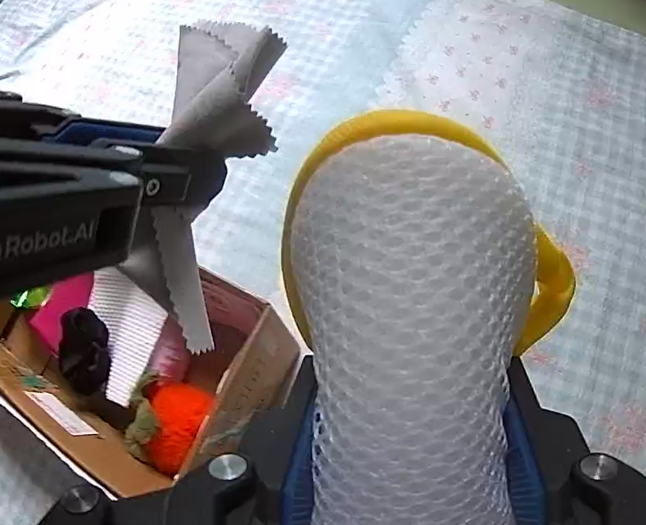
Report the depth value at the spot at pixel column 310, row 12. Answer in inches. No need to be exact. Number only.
24
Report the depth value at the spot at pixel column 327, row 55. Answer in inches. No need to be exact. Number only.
22
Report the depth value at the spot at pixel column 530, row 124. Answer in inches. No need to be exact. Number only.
18
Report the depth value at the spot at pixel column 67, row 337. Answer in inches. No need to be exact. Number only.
15
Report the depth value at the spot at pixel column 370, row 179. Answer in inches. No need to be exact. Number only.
4
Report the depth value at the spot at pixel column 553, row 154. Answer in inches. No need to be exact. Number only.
18
